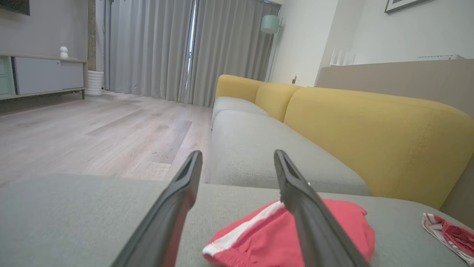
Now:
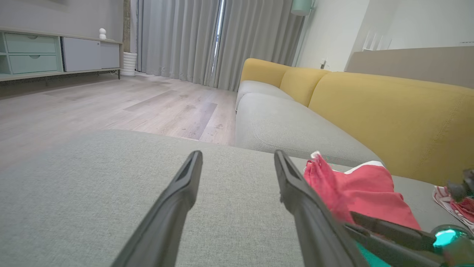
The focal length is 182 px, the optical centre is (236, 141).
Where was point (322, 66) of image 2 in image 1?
[293, 81]
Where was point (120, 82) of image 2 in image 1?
[84, 102]
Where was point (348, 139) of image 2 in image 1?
[326, 157]
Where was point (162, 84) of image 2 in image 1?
[132, 103]
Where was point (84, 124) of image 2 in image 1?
[36, 155]
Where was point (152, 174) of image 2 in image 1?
[84, 254]
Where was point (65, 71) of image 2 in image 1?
[17, 94]
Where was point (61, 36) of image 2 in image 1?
[13, 56]
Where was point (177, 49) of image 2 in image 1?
[148, 66]
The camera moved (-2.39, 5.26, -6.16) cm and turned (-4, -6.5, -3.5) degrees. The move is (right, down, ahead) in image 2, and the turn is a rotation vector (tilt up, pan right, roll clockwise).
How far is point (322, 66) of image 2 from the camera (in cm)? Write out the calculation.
Same point in image 1: (293, 81)
Lens distortion: small
Without the rotation = (293, 81) rotated by (4, 6.5, 3.5) degrees = (323, 68)
Shift in y = 68 - 66 = 2 px, too small to triangulate
Depth ≈ 218.0 cm
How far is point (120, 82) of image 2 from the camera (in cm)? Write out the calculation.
Same point in image 1: (84, 102)
Lens distortion: small
Without the rotation = (84, 102) rotated by (4, 6.5, 3.5) degrees = (117, 84)
Shift in x = 117 - 120 = -3 px, too small to triangulate
Depth ≈ 238.2 cm
